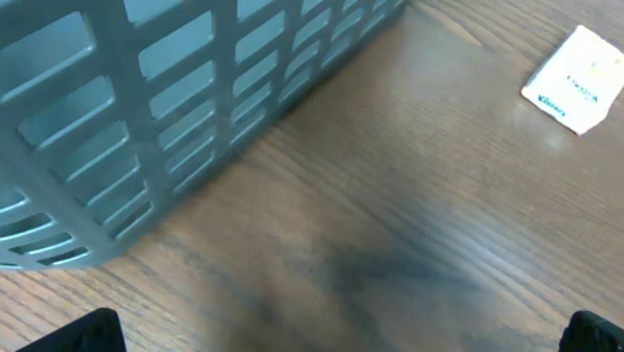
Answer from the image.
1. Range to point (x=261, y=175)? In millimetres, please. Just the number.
274
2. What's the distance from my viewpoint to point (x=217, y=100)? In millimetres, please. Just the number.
184
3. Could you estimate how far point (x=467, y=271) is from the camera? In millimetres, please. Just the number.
263
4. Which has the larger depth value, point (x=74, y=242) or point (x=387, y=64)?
point (x=387, y=64)
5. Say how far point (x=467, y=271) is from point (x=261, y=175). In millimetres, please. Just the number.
133
